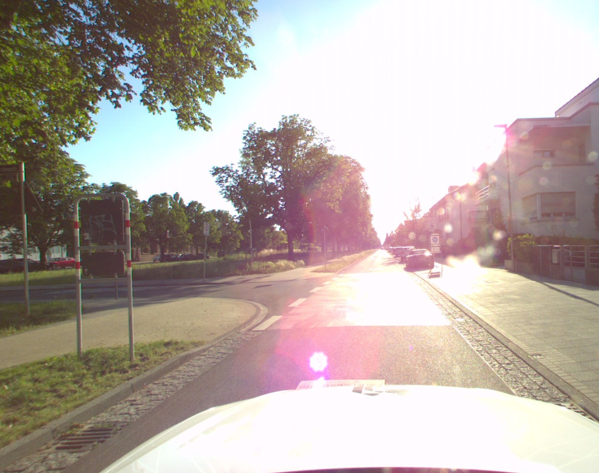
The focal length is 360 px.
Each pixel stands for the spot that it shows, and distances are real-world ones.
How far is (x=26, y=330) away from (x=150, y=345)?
3.12 meters

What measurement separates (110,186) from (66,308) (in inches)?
1823

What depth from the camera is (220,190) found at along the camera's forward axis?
3477 cm

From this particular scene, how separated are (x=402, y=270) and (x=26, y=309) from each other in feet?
61.0

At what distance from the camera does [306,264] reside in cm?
3298

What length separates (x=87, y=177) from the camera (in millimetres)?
45493

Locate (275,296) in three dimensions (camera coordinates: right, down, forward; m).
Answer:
(-0.72, 2.04, 12.77)

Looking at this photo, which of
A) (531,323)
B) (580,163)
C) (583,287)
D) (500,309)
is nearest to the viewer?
(531,323)

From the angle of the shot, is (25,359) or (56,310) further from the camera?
(56,310)

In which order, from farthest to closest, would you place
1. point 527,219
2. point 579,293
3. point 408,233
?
1. point 408,233
2. point 527,219
3. point 579,293

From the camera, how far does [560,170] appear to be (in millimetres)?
19038

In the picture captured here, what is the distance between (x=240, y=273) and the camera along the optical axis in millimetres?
22442

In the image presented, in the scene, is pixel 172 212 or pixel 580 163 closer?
pixel 580 163

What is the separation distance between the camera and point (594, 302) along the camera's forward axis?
22.6ft

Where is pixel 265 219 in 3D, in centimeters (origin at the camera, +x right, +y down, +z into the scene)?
(-269, -145, 3407)

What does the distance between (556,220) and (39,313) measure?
907 inches

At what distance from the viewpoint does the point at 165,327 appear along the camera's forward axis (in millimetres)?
7999

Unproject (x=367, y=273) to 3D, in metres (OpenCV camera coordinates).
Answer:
(4.25, 2.24, 21.98)

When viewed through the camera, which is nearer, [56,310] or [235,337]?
[235,337]

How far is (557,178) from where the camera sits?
1905 cm

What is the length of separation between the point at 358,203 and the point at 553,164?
36.6 metres

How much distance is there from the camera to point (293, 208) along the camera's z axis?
120ft

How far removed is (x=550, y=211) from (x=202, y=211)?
200ft
